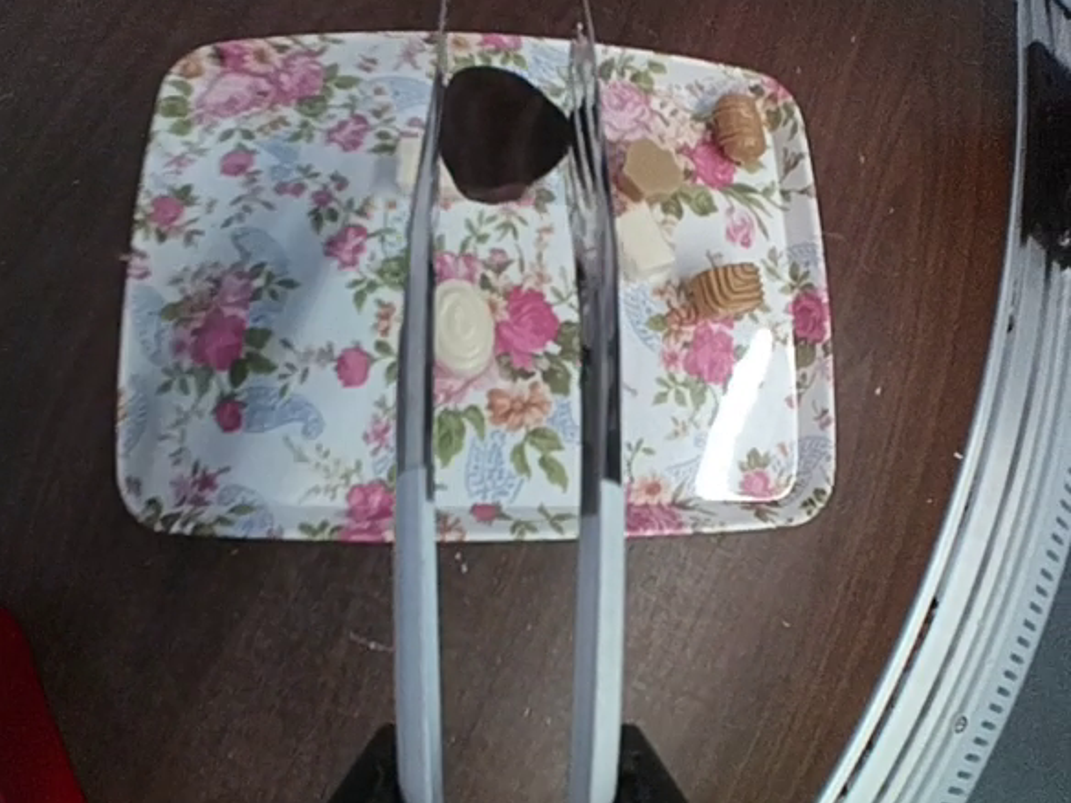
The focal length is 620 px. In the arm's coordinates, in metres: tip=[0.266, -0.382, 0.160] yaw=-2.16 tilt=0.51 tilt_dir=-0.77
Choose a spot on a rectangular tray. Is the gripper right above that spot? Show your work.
Rectangular tray: pixel (261, 312)
Going straight down, the gripper lands at: (470, 598)
Gap right in the picture ~ -0.084 m
Gap up in the picture ~ 0.112 m
Picture right, in the arm's axes = (cos(yaw), sin(yaw)) = (cos(-2.16), sin(-2.16)) = (-0.556, -0.831)
Picture up, in the arm's axes = (-sin(yaw), cos(yaw)) = (0.831, -0.556)
Move = gap right * picture right + gap up * picture up = -0.084 * (-0.556, -0.831) + 0.112 * (0.831, -0.556) = (0.140, 0.008) m
Goal = tip + move = (0.266, -0.382) + (0.140, 0.008) = (0.406, -0.374) m
Distance to move = sqrt(0.140**2 + 0.008**2) = 0.140 m
Lined up (within 0.02 m)? 0.140 >= 0.02, so no
